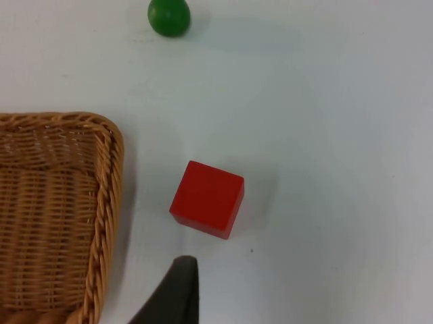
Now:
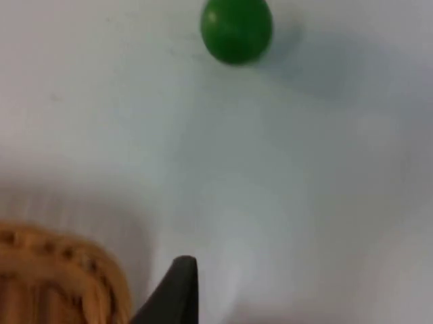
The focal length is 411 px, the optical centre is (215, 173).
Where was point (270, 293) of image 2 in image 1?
[214, 158]
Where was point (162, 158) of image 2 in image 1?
[135, 95]
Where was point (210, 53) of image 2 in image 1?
[156, 33]
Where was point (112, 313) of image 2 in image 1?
[112, 143]
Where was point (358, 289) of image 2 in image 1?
[267, 145]
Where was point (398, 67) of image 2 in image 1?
[268, 26]
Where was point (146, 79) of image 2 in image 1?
[121, 56]
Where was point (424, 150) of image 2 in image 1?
[291, 64]
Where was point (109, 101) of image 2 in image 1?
[100, 71]
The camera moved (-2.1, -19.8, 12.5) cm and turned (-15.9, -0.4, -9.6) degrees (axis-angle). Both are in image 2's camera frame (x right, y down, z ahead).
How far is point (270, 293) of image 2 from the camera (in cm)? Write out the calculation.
Match in image 1: (214, 158)
Lens distortion: small
With the camera's turn undone = (214, 158) rotated by (15.9, 0.4, 9.6) degrees = (229, 40)
Parallax in y = 40 - 293 = -253 px
Pixels from centre = 40 - 173 = -133 px
Depth = (focal length * move down - pixels from centre * move ahead) / parallax = (411 * (-19.8) - (-133) * 12.5) / (-253) = (-8137.8 - (-1662.5)) / (-253) = -6475.3 / (-253) = 25.6 cm
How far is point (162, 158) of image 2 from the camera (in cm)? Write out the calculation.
Match in image 1: (135, 95)
Lens distortion: small
With the camera's turn undone = (135, 95) rotated by (15.9, 0.4, 9.6) degrees = (156, -46)
Parallax in y = -46 - 158 = -204 px
Pixels from centre = -46 - 173 = -219 px
Depth = (focal length * move down - pixels from centre * move ahead) / parallax = (411 * (-19.8) - (-219) * 12.5) / (-204) = (-8137.8 - (-2737.5)) / (-204) = -5400.3 / (-204) = 26.5 cm
